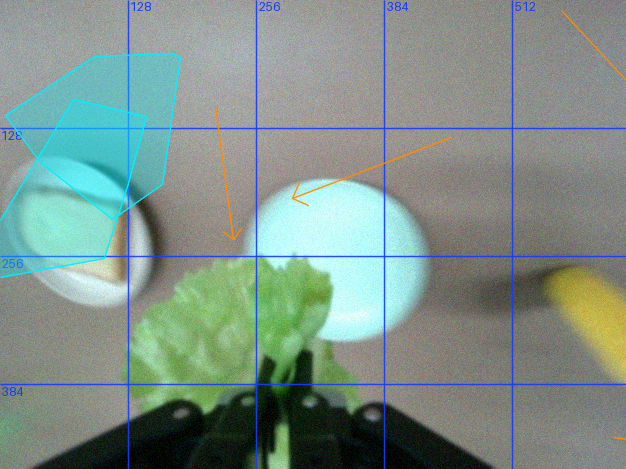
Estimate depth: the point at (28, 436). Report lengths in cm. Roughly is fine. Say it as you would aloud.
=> Sixty-eight centimetres
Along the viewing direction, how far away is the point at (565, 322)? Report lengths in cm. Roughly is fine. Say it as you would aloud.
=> Forty-three centimetres
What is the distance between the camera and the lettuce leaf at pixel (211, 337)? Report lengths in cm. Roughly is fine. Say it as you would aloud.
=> Sixteen centimetres
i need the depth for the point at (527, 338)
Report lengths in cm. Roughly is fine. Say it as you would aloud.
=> Forty-four centimetres
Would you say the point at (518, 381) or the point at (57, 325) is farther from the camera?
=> The point at (57, 325)
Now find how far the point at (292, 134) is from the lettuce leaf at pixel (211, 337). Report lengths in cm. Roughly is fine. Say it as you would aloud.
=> Thirty centimetres
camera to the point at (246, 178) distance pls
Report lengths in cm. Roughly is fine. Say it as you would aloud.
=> Forty-four centimetres
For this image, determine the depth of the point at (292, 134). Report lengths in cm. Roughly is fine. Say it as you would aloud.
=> Forty-one centimetres
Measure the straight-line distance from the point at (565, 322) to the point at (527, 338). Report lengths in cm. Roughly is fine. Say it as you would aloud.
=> Four centimetres
